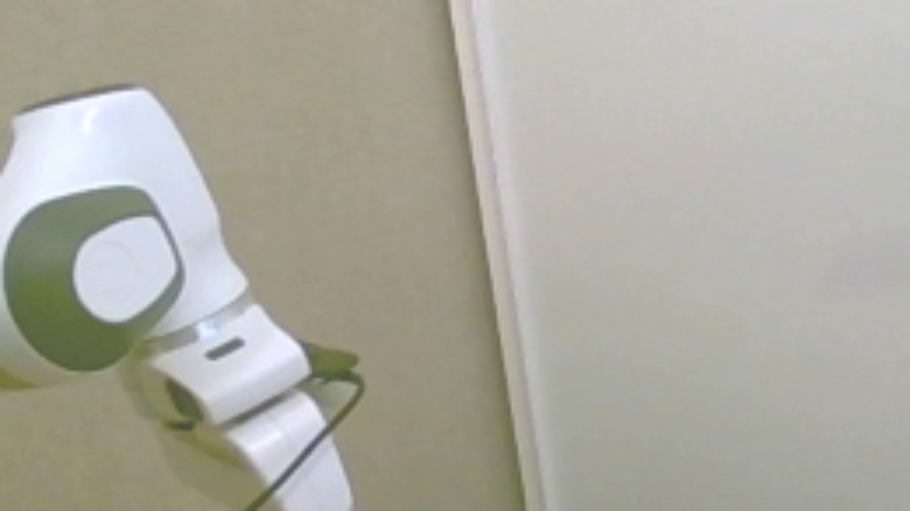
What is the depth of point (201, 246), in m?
0.742
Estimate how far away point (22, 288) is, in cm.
63.4
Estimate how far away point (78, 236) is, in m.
0.649
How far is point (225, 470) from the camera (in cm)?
79.4
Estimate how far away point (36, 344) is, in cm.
64.3
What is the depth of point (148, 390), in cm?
75.1
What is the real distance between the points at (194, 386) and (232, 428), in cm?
3.0
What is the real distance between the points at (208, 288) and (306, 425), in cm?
9.5
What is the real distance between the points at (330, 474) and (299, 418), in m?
0.035
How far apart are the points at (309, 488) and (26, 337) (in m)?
0.167
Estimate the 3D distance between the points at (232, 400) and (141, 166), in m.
0.131
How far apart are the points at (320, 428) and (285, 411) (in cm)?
2.1
